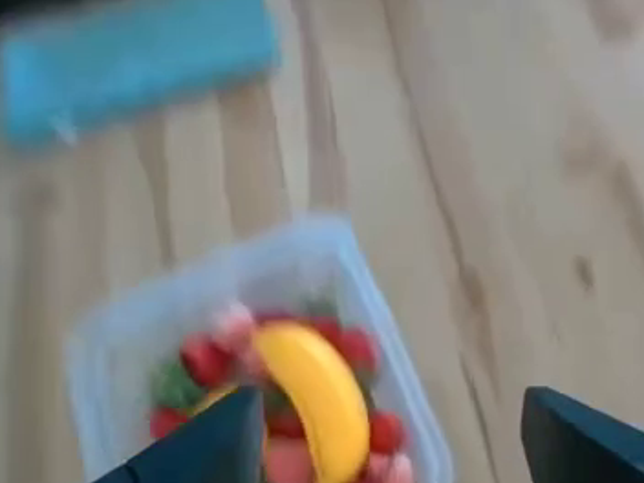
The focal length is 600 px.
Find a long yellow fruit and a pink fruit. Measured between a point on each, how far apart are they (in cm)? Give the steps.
Long yellow fruit: pixel (308, 368), depth ≈ 30.5 cm
Pink fruit: pixel (288, 452), depth ≈ 31.6 cm
Offset across the image ≈ 4.7 cm
Depth offset = 31.6 - 30.5 = 1.1 cm
Straight-line distance = √(offset across the image² + depth offset²) = √(4.7² + 1.1²) = 4.8 cm
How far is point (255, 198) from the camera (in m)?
0.415
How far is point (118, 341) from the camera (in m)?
0.393
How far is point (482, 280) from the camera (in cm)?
36.5
